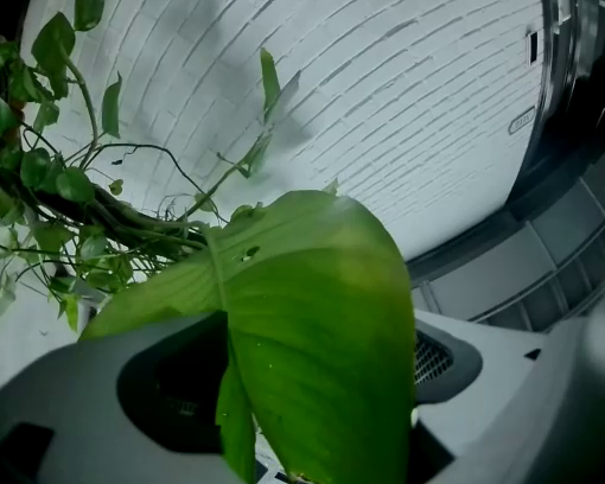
How far from the camera would you say the spot at (190,108) is (cm)? Answer: 40.7 centimetres
How far from the camera would you say the spot at (450,233) is (cm)? Answer: 166.4 centimetres
How far from the camera would you say the spot at (178,132) is (cm)? Answer: 46.1 centimetres
How far from the camera would you say the spot at (386,189) is (cm)? Answer: 87.2 centimetres
How far from the camera would you say the spot at (165,158) is (cm)? Answer: 52.6 centimetres
